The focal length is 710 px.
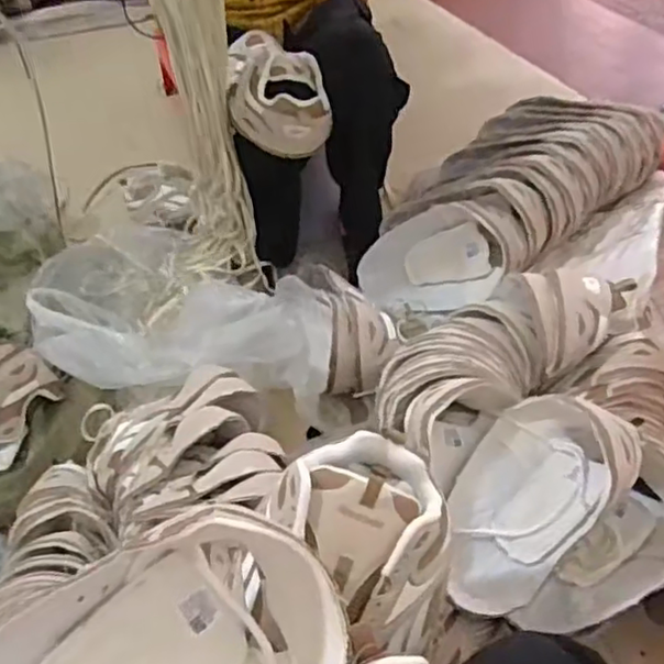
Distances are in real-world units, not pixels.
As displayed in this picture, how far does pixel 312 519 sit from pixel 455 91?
5.288ft

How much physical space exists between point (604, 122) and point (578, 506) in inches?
26.58

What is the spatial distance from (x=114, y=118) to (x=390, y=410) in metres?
0.907

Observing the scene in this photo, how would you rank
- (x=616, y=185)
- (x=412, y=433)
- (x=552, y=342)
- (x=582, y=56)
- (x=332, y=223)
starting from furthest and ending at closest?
(x=582, y=56)
(x=332, y=223)
(x=616, y=185)
(x=552, y=342)
(x=412, y=433)

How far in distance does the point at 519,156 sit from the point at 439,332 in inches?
13.90

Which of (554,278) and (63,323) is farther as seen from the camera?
(63,323)

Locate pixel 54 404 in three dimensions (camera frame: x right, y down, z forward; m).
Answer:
(-0.409, 0.106, 1.050)

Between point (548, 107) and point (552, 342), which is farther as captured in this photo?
point (548, 107)

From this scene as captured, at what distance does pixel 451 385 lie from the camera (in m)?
0.768

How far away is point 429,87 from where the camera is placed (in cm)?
193.1

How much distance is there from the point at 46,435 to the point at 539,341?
2.298 ft

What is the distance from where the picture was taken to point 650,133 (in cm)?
115.7

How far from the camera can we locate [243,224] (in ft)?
3.705

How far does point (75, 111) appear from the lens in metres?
1.357

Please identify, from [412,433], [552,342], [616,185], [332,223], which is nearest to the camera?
[412,433]

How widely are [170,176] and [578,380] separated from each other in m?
0.865

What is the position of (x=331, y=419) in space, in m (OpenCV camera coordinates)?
(-0.001, 0.129, 1.057)

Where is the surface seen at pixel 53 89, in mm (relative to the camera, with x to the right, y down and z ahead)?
(-516, -449, 1318)

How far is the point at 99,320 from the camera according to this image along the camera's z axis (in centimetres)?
116.8

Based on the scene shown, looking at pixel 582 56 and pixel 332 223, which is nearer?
pixel 332 223

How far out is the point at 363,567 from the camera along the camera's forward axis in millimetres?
515

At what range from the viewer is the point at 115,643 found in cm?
43.2

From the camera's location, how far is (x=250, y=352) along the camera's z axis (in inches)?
34.89
